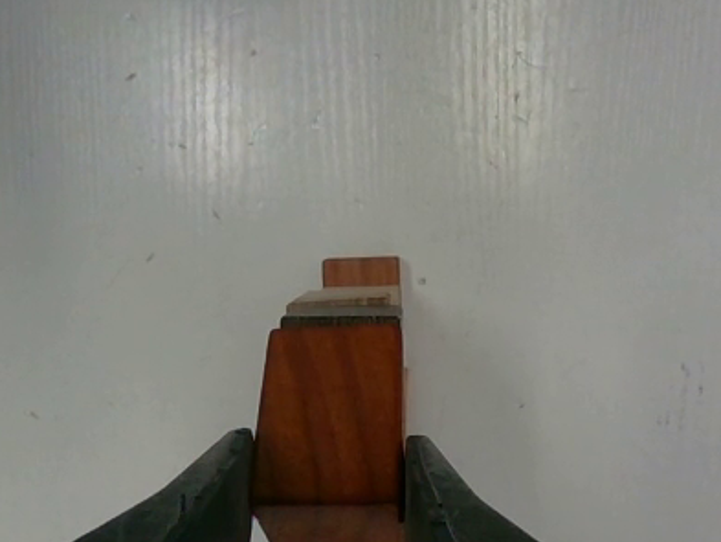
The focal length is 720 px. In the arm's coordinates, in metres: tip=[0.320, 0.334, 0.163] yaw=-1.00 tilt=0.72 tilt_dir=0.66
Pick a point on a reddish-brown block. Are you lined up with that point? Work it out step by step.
Reddish-brown block: pixel (331, 416)
Going straight down, the gripper lands at: (328, 449)
Offset right in the picture ≈ 0.001 m
Offset up in the picture ≈ 0.007 m
Picture right, in the arm's axes = (cos(yaw), sin(yaw)) = (cos(-1.00), sin(-1.00)) = (0.540, -0.841)
Picture up, in the arm's axes = (-sin(yaw), cos(yaw)) = (0.841, 0.540)
Move = offset right × picture right + offset up × picture up = 0.001 × (0.540, -0.841) + 0.007 × (0.841, 0.540) = (0.006, 0.003) m
New position = tip + move = (0.320, 0.334) + (0.006, 0.003) = (0.326, 0.337) m
Length of the move = √(0.006² + 0.003²) = 0.007 m
Lined up (within 0.02 m)? 0.007 < 0.02, so yes
